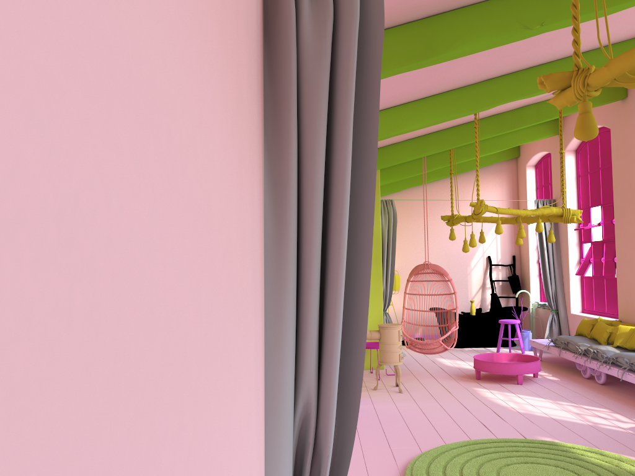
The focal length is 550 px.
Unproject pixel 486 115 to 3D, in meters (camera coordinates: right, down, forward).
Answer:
(2.30, -1.75, 7.47)

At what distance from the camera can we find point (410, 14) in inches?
134

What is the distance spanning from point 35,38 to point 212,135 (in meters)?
0.56

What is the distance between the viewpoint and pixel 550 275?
9.81 m

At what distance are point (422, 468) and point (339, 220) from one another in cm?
309

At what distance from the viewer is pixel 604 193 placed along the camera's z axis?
28.4 feet

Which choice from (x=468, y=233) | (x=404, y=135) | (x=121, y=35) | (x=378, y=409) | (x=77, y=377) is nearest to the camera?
(x=77, y=377)

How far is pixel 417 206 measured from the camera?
11781 millimetres

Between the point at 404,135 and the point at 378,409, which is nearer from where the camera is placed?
the point at 378,409

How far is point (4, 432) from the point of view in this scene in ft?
0.94

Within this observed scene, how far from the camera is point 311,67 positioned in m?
1.74

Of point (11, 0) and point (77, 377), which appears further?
point (77, 377)

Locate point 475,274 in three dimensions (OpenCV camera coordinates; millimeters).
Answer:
(3376, 638, 11718)

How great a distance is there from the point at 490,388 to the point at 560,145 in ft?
10.8

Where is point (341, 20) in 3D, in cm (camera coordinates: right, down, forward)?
(8, -72, 176)

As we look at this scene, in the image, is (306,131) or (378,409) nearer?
(306,131)

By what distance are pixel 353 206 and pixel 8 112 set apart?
1.54m

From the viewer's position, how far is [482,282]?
38.4 feet

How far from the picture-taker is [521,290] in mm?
10794

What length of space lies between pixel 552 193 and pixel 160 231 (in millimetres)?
11108

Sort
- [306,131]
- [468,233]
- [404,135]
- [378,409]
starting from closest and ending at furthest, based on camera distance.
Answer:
[306,131] → [378,409] → [404,135] → [468,233]

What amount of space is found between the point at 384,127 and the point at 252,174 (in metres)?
4.32

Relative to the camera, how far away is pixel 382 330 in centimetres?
695
